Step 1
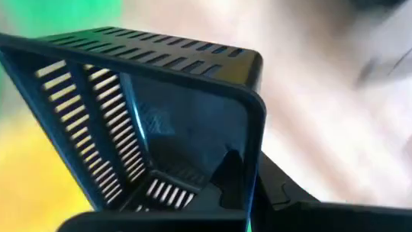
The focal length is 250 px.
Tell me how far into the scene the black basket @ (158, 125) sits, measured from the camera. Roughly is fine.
170 millimeters

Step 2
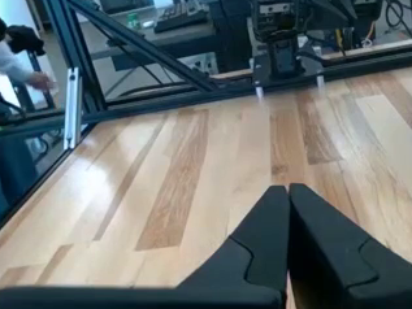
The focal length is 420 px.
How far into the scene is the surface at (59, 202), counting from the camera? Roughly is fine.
509 millimeters

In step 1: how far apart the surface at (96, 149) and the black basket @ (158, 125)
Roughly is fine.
42 millimeters

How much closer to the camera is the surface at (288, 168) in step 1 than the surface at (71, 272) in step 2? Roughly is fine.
51 millimeters

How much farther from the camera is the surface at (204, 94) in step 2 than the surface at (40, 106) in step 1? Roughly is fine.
595 millimeters

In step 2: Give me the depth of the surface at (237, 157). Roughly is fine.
494 millimeters

